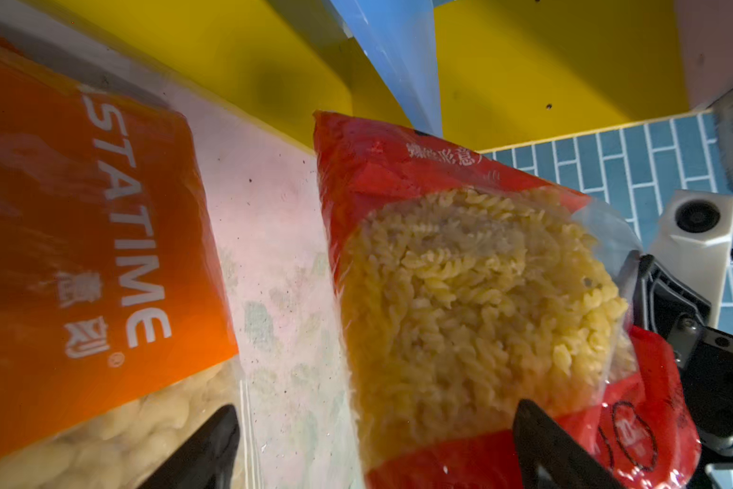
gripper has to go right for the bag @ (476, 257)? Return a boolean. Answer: True
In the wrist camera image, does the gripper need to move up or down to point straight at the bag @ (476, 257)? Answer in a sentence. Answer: In the camera picture, the jaws need to travel toward the bag @ (476, 257) by going up.
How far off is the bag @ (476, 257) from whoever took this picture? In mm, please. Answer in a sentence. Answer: The distance between the lens and the bag @ (476, 257) is 128 millimetres.
